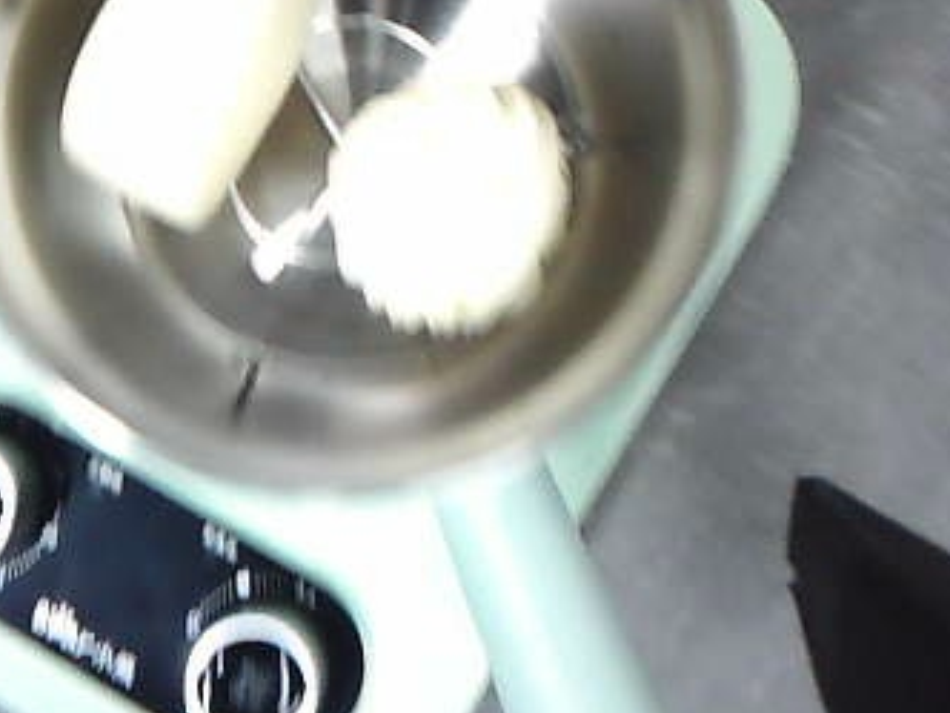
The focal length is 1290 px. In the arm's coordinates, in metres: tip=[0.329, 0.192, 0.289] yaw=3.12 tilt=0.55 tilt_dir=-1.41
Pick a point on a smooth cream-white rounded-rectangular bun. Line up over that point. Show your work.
Smooth cream-white rounded-rectangular bun: at (193, 50)
Going straight down, the gripper lands at: (416, 482)
Gap right in the image ≈ -0.045 m
Gap up in the image ≈ 0.084 m
Image right, in the arm's axes = (cos(yaw), sin(yaw)) = (cos(3.12), sin(3.12)) = (-1.000, 0.022)
Image up, in the arm's axes = (-sin(yaw), cos(yaw)) = (-0.022, -1.000)
Move = gap right · image right + gap up · image up = -0.045 · (-1.000, 0.022) + 0.084 · (-0.022, -1.000) = (0.043, -0.085) m
Goal = tip + move = (0.329, 0.192) + (0.043, -0.085) = (0.372, 0.107) m
Length of the move = √(0.043² + (-0.085)²) = 0.095 m
Lined up before the move (within 0.02 m)? 0.095 ≥ 0.02, so no
